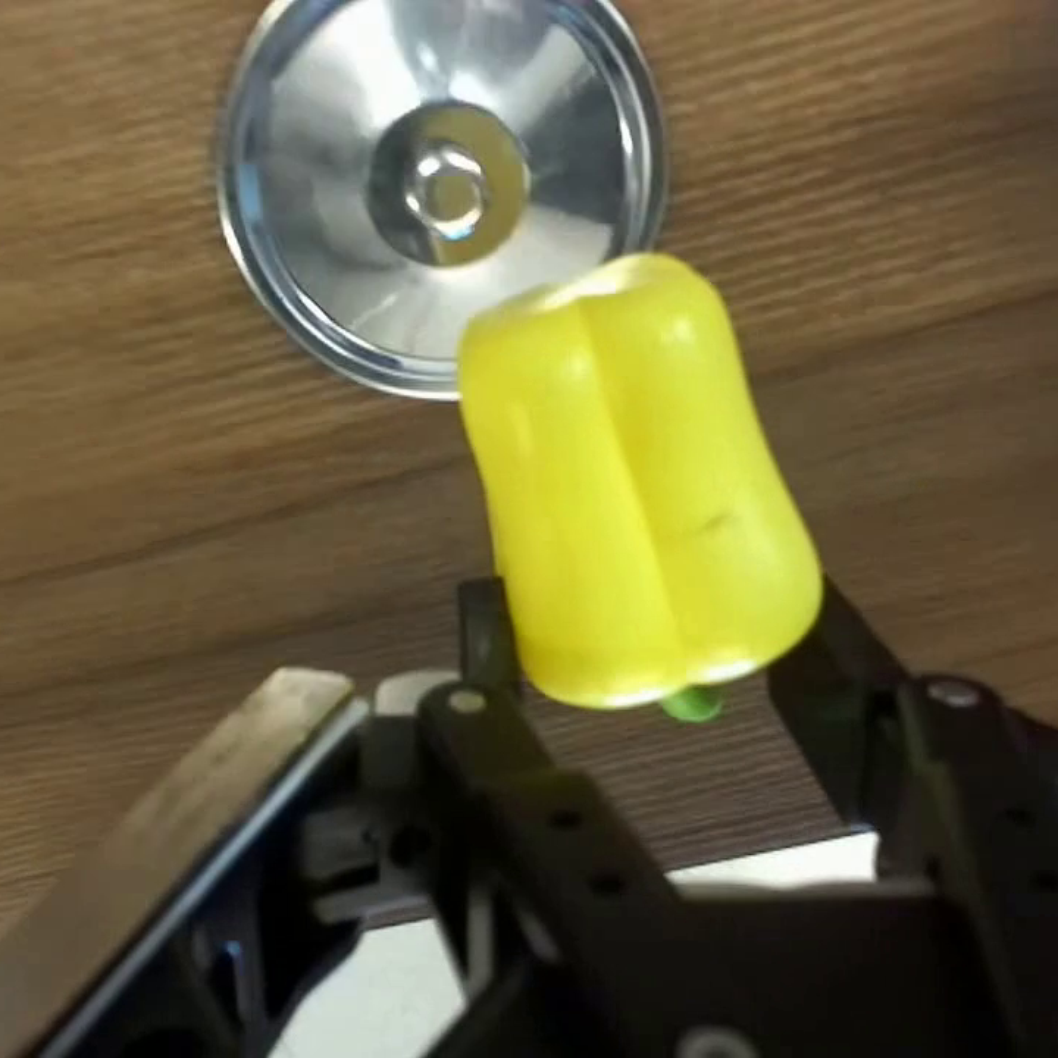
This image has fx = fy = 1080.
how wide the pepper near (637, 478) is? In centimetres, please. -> About 4.1 centimetres.
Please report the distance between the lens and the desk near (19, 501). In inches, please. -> About 10.9 inches.
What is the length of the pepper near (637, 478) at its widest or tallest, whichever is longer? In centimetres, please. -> About 6.1 centimetres.
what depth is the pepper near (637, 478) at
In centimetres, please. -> About 14.8 centimetres.
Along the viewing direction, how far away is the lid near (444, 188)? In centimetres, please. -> About 24.1 centimetres.
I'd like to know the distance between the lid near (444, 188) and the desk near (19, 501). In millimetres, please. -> About 134 millimetres.
